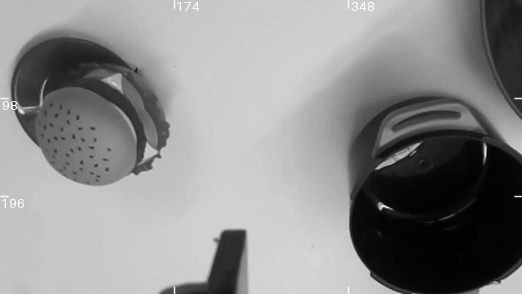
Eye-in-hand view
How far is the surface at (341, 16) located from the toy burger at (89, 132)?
17.3 centimeters

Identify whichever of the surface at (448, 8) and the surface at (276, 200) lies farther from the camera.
the surface at (276, 200)

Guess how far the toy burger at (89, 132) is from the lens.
33.1 centimeters

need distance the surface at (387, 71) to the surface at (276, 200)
12.9 centimeters

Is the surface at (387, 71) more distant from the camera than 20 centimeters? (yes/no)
yes

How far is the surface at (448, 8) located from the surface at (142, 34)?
20.0 centimeters

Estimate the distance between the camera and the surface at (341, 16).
35.9 centimeters

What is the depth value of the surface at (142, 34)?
37.8 centimeters

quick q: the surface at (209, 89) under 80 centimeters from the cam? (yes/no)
yes

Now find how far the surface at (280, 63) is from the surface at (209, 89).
5.3 centimeters

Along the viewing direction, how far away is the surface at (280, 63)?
37.7 centimeters

